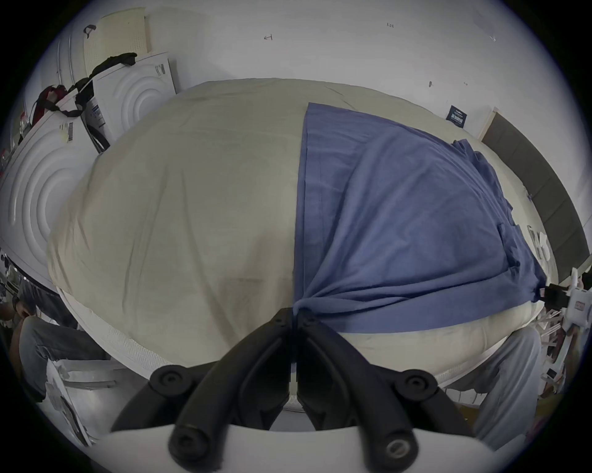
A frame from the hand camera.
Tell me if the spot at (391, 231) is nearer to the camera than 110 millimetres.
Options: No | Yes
No

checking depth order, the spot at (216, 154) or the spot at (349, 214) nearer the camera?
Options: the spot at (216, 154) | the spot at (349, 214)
the spot at (349, 214)

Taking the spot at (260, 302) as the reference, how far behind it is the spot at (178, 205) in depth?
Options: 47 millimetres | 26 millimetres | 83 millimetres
47 millimetres

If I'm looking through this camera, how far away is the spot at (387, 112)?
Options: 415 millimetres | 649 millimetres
415 millimetres

